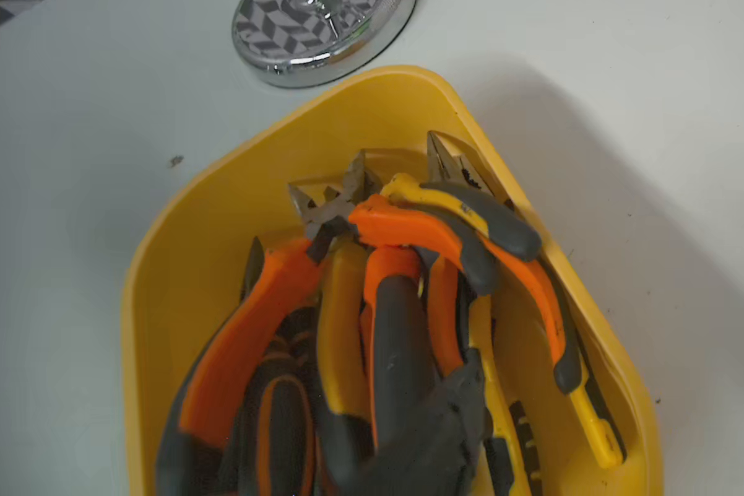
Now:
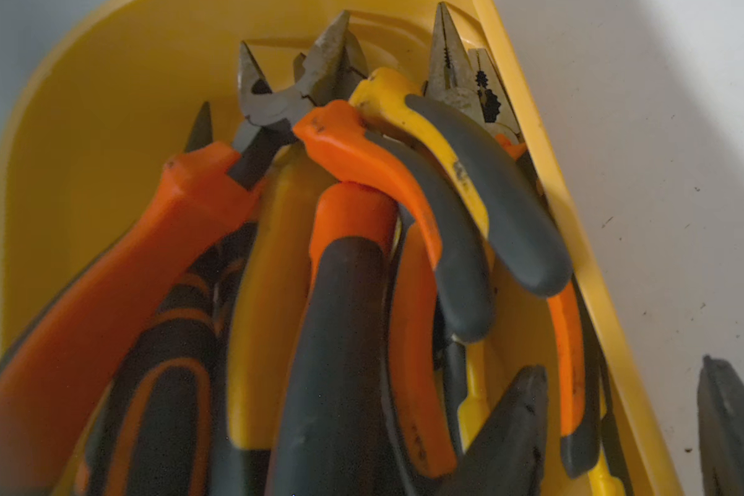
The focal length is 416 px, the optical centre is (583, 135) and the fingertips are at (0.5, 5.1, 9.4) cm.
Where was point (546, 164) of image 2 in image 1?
[521, 199]
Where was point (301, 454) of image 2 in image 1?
[393, 372]
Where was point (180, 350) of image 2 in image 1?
[283, 372]
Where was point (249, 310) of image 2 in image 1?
[328, 336]
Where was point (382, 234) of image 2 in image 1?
[413, 272]
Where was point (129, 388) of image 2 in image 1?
[257, 396]
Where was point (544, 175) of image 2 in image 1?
[520, 206]
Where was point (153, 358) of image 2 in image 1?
[267, 378]
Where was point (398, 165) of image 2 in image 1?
[425, 214]
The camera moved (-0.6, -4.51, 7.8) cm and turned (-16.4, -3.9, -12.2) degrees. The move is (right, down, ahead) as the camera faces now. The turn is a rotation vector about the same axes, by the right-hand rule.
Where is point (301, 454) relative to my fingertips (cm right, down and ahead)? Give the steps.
Match in image 1: (393, 372)
Lens distortion: small
Corrected for the turn = (393, 372) rotated by (16.4, 3.9, 12.2) degrees = (414, 194)
Shift in y = 194 - 454 = -260 px
Pixels from centre = 194 - 135 = 59 px
Depth = (focal length · move down - pixels from centre · move ahead) / shift = (416 · (-4.51) - 59 · 7.8) / (-260) = (-1876.16 - 460.2) / (-260) = -2336.36 / (-260) = 9.0 cm
Right of the camera ≈ -6.2 cm
Down from the camera ≈ 6.4 cm
Offset = (right, down, depth) - fingertips = (-6.2, 6.4, 9.0) - (0.5, 5.1, 9.4) = (-6.7, 1.3, -0.4) cm
Would closing now pinch that exact spot? no
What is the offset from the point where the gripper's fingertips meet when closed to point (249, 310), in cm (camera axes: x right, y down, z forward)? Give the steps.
Match in image 1: (328, 336)
Lens distortion: small
Corrected for the turn = (328, 336) rotated by (16.4, 3.9, 12.2) degrees = (361, 152)
Shift in y = 152 - 310 = -158 px
Pixels from centre = 152 - 135 = 17 px
Depth = (focal length · move down - pixels from centre · move ahead) / shift = (416 · (-4.51) - 17 · 7.8) / (-158) = (-1876.16 - 132.6) / (-158) = -2008.76 / (-158) = 12.7 cm
Right of the camera ≈ -10.3 cm
Down from the camera ≈ 5.0 cm
Offset = (right, down, depth) - fingertips = (-10.3, 5.0, 12.7) - (0.5, 5.1, 9.4) = (-10.8, -0.1, 3.3) cm
Would closing now pinch that exact spot? no
